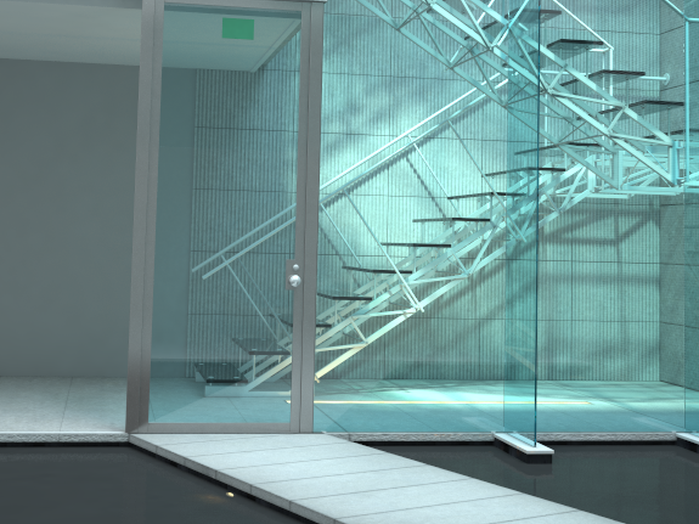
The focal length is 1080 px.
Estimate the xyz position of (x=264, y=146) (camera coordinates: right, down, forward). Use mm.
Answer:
(-402, -546, 5064)

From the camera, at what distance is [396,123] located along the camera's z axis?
520 centimetres

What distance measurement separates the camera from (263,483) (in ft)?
13.3

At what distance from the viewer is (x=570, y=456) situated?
5.14 m

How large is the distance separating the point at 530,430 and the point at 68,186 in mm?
3375

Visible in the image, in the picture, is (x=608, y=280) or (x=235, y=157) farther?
(x=608, y=280)

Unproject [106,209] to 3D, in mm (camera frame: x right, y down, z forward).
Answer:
(-1558, -332, 6837)

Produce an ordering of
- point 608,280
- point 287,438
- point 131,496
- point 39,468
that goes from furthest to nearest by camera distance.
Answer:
point 608,280
point 287,438
point 39,468
point 131,496

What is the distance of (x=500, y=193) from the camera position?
5330 mm

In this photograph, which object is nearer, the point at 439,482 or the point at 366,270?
the point at 439,482

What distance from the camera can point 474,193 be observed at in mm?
5298

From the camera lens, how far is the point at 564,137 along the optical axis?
5395mm

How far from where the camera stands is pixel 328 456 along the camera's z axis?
4.61 meters

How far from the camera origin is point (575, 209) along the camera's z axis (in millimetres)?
5414

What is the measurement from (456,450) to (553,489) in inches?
31.6

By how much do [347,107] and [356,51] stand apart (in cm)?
28

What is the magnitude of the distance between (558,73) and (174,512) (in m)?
2.90

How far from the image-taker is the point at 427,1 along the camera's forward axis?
5.22 m

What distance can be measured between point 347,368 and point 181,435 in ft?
2.73

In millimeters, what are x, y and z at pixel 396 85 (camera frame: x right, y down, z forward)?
(231, -855, 5198)

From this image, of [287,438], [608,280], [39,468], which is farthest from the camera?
[608,280]

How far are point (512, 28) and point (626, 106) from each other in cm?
72

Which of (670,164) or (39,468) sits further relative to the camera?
(670,164)
